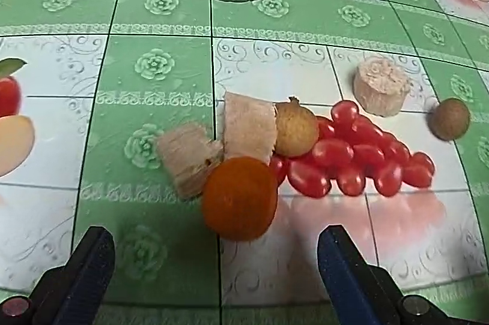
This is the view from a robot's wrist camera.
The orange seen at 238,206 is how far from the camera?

Maybe 12.5 cm.

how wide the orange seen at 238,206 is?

roughly 2.6 cm

